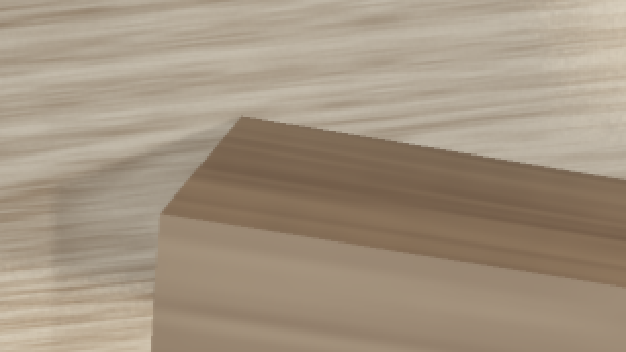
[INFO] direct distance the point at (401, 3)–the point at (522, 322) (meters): 0.062
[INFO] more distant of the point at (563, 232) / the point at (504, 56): point at (504, 56)
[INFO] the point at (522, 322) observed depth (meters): 0.107
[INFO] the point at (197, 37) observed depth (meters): 0.152
